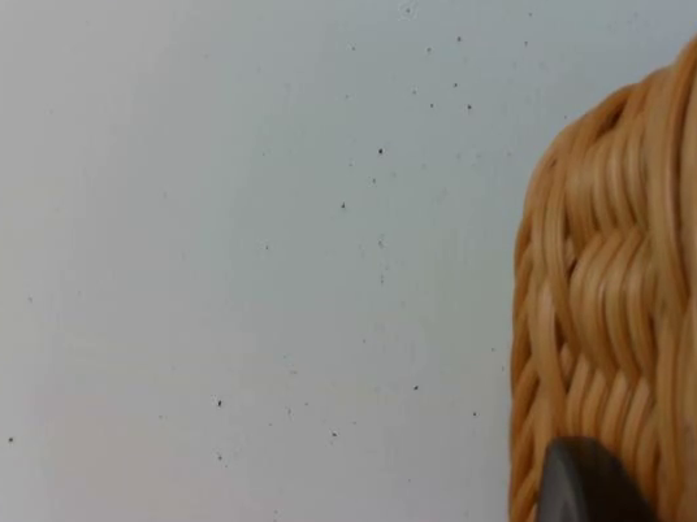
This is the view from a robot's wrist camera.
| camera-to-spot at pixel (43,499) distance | 195 mm. |
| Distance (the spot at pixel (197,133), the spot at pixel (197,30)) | 31 mm. |
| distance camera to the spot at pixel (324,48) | 247 mm. |
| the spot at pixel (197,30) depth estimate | 229 mm. |
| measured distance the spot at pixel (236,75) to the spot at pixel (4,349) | 98 mm. |
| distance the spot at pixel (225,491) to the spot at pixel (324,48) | 134 mm. |
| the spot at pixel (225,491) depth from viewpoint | 216 mm. |
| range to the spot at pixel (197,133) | 223 mm. |
